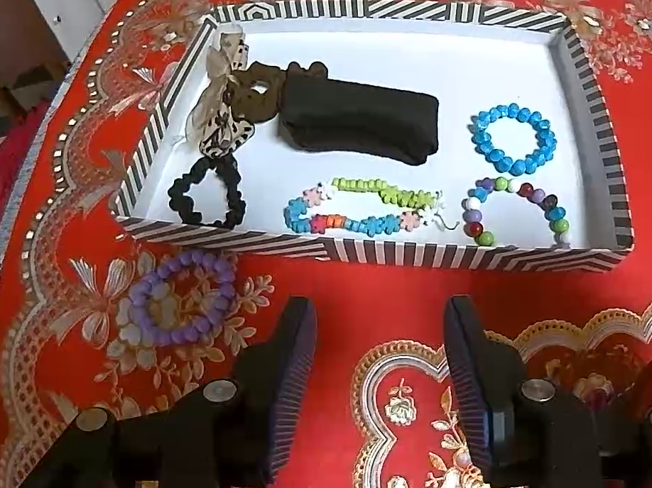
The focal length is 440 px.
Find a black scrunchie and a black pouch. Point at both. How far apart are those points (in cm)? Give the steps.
Black scrunchie: at (224, 166), depth ≈ 28.8 cm
Black pouch: at (327, 115), depth ≈ 28.3 cm
Gap across the image ≈ 8.0 cm
Depth gap = 28.8 - 28.3 = 0.5 cm
Straight-line distance = √(gap across the image² + depth gap²) = √(8.0² + 0.5²) = 8.0 cm
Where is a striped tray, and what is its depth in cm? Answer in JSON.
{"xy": [430, 47], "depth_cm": 36.6}
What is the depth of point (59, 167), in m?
0.316
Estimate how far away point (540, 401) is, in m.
0.073
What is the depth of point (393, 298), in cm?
25.5
